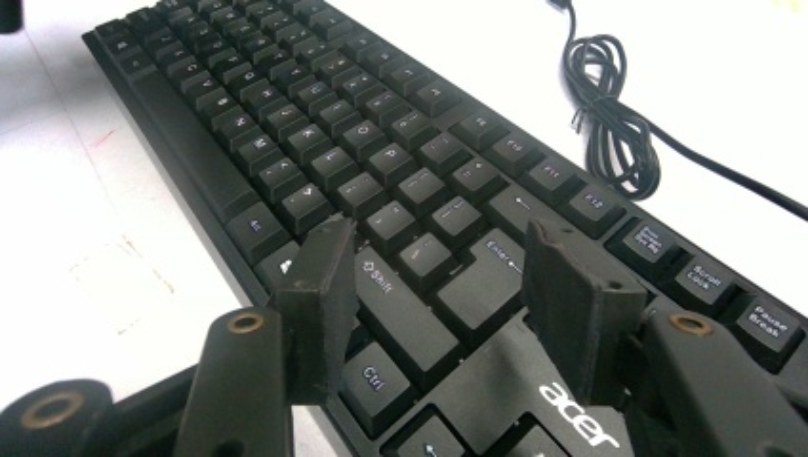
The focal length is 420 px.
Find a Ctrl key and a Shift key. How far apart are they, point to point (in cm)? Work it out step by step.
Ctrl key: pixel (378, 393), depth ≈ 11.7 cm
Shift key: pixel (422, 345), depth ≈ 12.4 cm
Offset across the image ≈ 1.7 cm
Depth offset = 12.4 - 11.7 = 0.7 cm
Straight-line distance = √(offset across the image² + depth offset²) = √(1.7² + 0.7²) = 1.8 cm
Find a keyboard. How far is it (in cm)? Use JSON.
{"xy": [307, 130], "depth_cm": 17.9}
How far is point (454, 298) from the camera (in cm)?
13.1
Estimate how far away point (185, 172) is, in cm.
17.5
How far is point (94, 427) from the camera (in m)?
0.051
